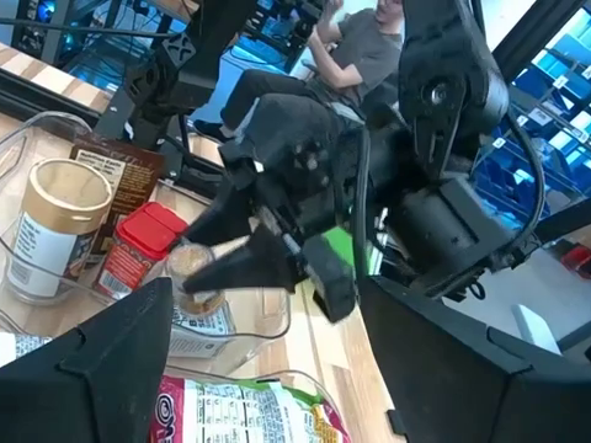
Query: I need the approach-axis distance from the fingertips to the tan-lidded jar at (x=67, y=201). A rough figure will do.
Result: Something like 18 cm.
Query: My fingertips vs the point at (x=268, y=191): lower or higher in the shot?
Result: The fingertips are lower in the shot.
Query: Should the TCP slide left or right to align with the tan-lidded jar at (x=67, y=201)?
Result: My answer: left.
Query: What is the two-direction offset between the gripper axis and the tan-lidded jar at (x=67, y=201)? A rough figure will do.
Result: It's 14 cm to the left and 3 cm down in the gripper's frame.
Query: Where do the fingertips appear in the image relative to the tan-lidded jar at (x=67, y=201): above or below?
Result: The fingertips appear below the tan-lidded jar at (x=67, y=201) in the image.
